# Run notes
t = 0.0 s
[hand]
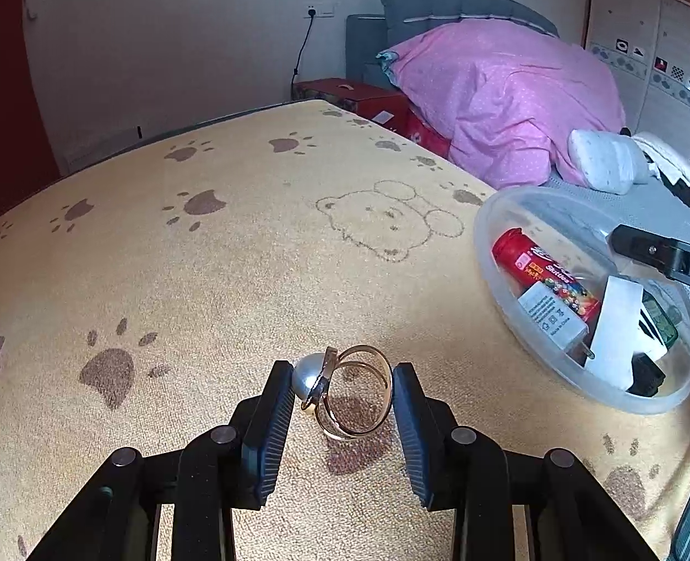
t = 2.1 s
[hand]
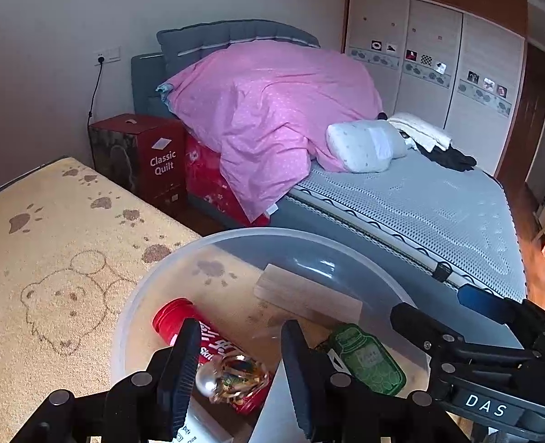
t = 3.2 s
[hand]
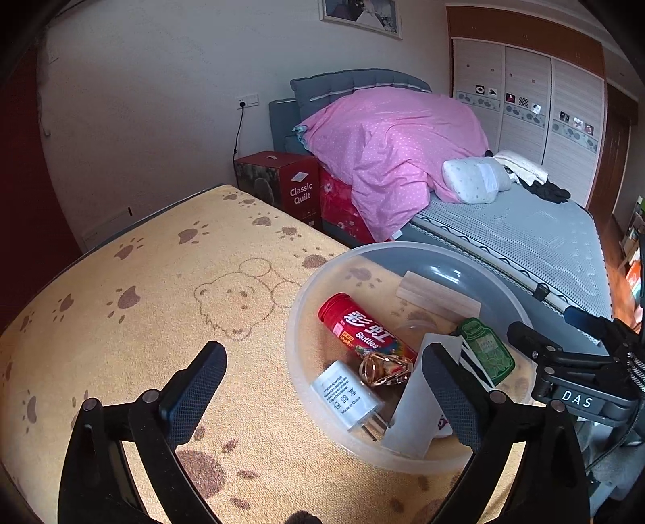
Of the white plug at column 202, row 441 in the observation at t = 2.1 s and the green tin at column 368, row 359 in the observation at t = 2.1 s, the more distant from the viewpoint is the green tin.
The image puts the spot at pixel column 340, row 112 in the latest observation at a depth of 1.309 m.
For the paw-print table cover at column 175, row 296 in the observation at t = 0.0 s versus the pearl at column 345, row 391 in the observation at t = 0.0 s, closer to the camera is the pearl.
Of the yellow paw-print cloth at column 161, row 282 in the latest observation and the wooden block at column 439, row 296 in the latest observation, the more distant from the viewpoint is the yellow paw-print cloth.
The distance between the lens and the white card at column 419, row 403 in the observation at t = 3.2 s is 0.135 m.
